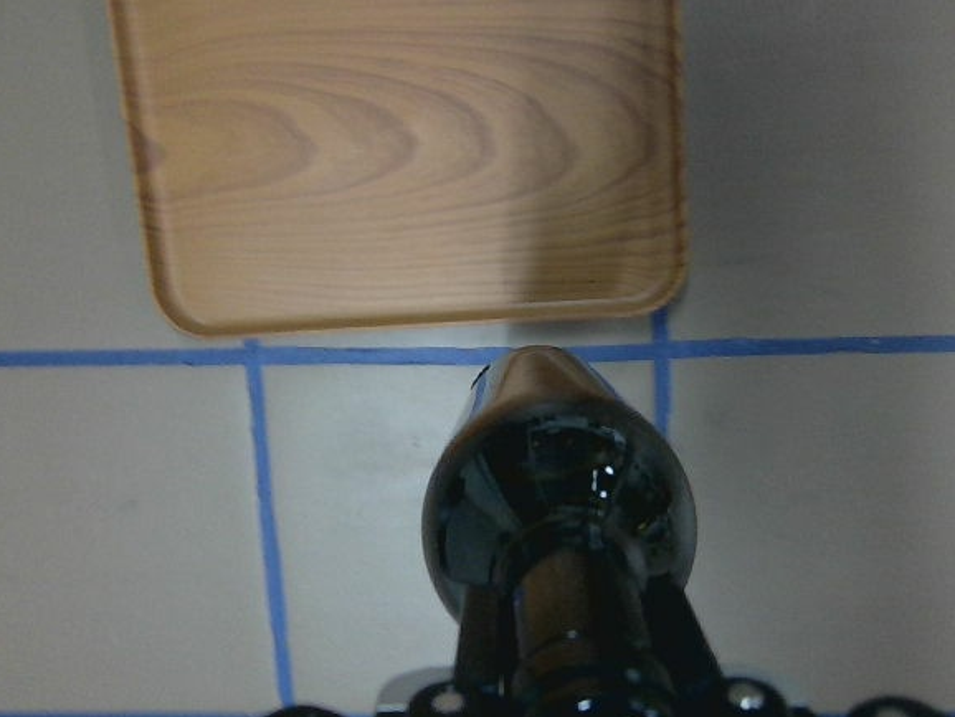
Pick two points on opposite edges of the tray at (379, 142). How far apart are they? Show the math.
Real span ≈ 31.3 cm
Opposite edges: (133, 149), (681, 129)
Span in the image = √((681 - 133)² + (149 - 129)²) = 548 px
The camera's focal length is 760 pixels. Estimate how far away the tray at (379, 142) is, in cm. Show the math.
Distance = focal length × real span / span in the image = 760 × 31.3 / 548 = 43.4 cm
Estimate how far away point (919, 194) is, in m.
0.431
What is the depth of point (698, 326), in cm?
44.8
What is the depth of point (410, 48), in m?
0.426
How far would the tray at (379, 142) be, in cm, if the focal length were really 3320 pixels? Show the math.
Distance = focal length × real span / span in the image = 3320 × 31.3 / 548 = 189.6 cm
